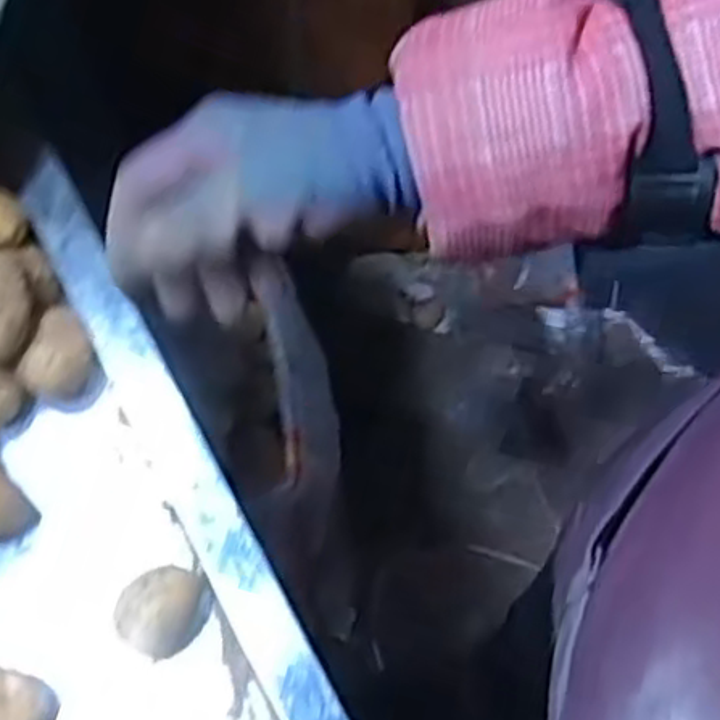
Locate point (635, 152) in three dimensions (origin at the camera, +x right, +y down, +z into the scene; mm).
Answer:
(102, -78, 389)

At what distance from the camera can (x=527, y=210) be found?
39.8 cm

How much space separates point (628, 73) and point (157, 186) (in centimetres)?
18.7

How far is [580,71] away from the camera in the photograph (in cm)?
37.9

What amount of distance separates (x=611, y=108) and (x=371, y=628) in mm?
892

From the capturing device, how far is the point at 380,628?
118.3 centimetres

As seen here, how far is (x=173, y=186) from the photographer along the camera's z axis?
1.353ft

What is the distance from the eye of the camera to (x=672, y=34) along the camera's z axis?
37.4 cm

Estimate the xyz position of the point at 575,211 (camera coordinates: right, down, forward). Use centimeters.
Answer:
(8.2, -5.7, 39.9)

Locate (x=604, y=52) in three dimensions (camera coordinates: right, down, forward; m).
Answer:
(0.089, -0.113, 0.380)

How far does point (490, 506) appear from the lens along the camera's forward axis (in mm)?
1254

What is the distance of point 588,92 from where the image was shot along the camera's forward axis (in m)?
0.38

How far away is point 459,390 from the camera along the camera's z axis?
128.1 cm

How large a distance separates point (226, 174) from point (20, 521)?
0.22m

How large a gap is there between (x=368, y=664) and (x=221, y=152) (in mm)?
866

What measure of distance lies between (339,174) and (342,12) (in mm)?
630

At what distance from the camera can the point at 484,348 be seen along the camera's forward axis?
1.28 meters

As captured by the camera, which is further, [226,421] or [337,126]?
[226,421]

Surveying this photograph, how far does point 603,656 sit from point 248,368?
0.48 m
